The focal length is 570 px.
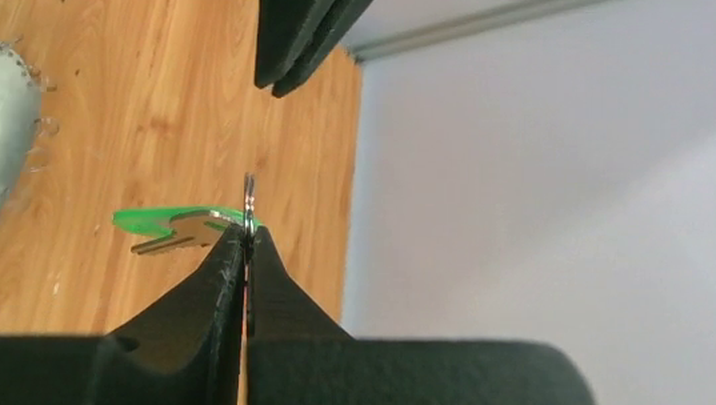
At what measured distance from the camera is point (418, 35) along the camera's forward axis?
3.389ft

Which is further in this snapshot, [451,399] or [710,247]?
[710,247]

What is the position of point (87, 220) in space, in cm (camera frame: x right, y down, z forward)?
(-25.3, 1.8, 50.9)

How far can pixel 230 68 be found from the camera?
718 mm

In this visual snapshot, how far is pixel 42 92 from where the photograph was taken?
1.555ft

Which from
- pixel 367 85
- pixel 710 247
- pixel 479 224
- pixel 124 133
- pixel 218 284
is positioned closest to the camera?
pixel 218 284

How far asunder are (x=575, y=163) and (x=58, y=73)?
684 mm

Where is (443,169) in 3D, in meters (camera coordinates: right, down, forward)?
(0.131, -0.054, 0.940)

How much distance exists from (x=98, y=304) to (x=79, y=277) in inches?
1.29

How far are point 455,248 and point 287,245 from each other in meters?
0.255

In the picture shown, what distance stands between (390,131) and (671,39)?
1.393ft

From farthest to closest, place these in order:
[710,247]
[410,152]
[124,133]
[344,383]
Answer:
[410,152] → [710,247] → [124,133] → [344,383]

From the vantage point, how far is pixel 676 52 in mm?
845

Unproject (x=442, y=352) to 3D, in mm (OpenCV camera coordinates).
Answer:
(5, 9, 35)

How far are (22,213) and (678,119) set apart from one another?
798 mm

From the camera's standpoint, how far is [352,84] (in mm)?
1018

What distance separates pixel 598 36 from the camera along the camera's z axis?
902 mm

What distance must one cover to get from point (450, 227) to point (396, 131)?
20.3 centimetres

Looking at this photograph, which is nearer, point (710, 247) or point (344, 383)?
point (344, 383)

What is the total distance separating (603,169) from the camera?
2.741 ft

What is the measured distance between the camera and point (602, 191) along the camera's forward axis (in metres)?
0.825

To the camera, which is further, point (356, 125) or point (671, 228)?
point (356, 125)

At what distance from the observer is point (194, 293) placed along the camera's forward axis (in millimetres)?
93
